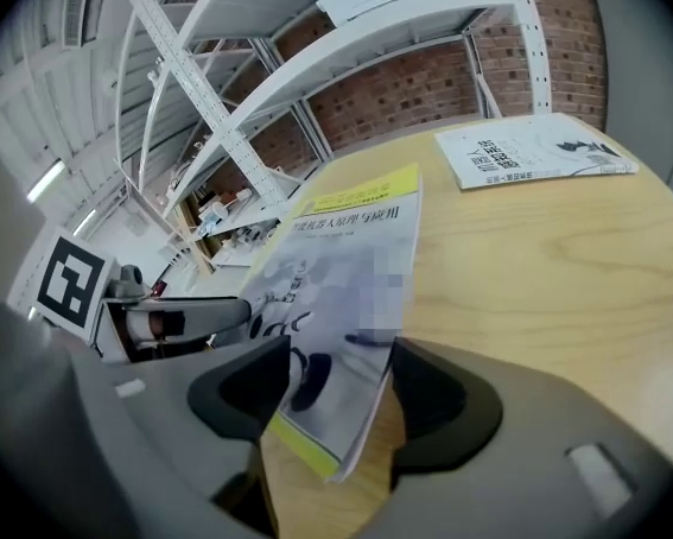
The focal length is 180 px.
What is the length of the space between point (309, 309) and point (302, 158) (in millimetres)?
1380

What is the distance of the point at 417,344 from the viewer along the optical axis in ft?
0.257

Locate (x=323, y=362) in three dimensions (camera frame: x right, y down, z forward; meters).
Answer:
(-0.009, 0.063, 0.115)

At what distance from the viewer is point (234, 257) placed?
1791 mm

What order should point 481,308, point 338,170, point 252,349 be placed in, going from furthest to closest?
point 338,170 → point 481,308 → point 252,349

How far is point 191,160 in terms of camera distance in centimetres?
81.8

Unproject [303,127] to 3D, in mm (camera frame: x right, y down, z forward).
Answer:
(-215, -876, 904)

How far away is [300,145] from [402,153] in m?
1.147

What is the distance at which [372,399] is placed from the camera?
0.344 feet

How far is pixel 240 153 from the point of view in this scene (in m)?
0.582

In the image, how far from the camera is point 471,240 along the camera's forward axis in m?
0.120

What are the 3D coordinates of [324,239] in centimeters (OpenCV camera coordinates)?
(-1.3, -3.3, 19.1)

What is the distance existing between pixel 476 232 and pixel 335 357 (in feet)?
0.478

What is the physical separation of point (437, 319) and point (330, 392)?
0.081m

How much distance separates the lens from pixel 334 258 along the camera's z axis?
0.528 ft

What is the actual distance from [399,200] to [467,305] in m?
0.136

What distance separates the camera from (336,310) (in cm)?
13.3

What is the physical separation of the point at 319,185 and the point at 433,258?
30.0 centimetres

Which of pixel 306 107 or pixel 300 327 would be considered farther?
pixel 306 107

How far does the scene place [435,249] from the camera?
0.134 meters

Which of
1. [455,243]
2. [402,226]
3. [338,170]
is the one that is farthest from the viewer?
[338,170]

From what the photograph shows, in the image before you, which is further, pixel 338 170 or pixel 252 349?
pixel 338 170

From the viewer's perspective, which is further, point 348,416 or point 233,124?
point 233,124
